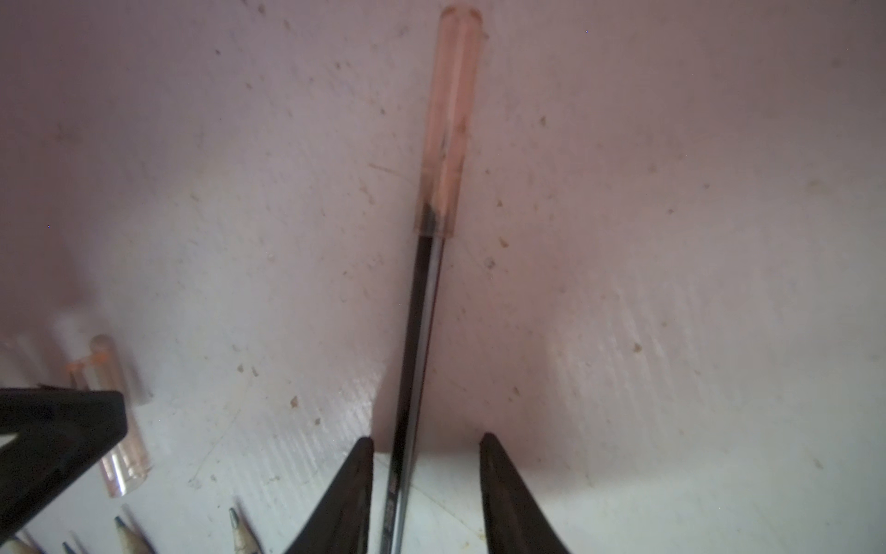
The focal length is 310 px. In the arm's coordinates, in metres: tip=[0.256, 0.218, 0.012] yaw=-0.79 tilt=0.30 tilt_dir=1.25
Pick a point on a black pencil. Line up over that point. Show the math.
Black pencil: pixel (418, 335)
Spot straight below the gripper: (432, 441)
Gap right in the picture ~ -0.004 m
Gap up in the picture ~ 0.035 m
Picture right, in the arm's axes = (cos(yaw), sin(yaw)) = (cos(-0.79), sin(-0.79)) = (0.704, -0.710)
Picture up, in the arm's axes = (-sin(yaw), cos(yaw)) = (0.710, 0.704)
Move = gap right * picture right + gap up * picture up = -0.004 * (0.704, -0.710) + 0.035 * (0.710, 0.704) = (0.022, 0.027) m
Goal = tip + move = (0.256, 0.218) + (0.022, 0.027) = (0.278, 0.245) m
Length of the move = sqrt(0.022**2 + 0.027**2) = 0.035 m
Lined up before the move (within 0.02 m)? 0.035 >= 0.02, so no
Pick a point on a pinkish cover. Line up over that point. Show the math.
Pinkish cover: pixel (447, 121)
Spot straight below the gripper: (432, 441)
Gap right in the picture ~ 0.004 m
Gap up in the picture ~ 0.089 m
Picture right, in the arm's axes = (cos(yaw), sin(yaw)) = (cos(-0.79), sin(-0.79)) = (0.704, -0.710)
Picture up, in the arm's axes = (-sin(yaw), cos(yaw)) = (0.710, 0.704)
Move = gap right * picture right + gap up * picture up = 0.004 * (0.704, -0.710) + 0.089 * (0.710, 0.704) = (0.066, 0.060) m
Goal = tip + move = (0.256, 0.218) + (0.066, 0.060) = (0.322, 0.278) m
Length of the move = sqrt(0.066**2 + 0.060**2) = 0.089 m
Lined up before the move (within 0.02 m)? 0.089 >= 0.02, so no
